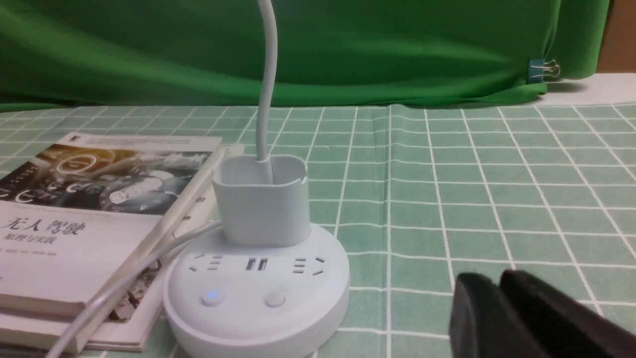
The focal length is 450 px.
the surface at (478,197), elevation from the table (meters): 0.000
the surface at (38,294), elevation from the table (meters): 0.036
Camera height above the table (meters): 0.252
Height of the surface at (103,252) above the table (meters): 0.034
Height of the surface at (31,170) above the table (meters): 0.035
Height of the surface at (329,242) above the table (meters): 0.029
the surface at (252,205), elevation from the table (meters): 0.068
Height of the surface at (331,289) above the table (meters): 0.028
